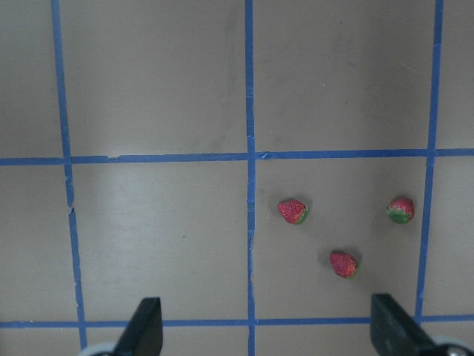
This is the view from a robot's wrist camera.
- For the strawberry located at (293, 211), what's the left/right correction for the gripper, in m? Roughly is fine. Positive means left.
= -0.06
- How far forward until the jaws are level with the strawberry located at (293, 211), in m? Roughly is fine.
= 0.28
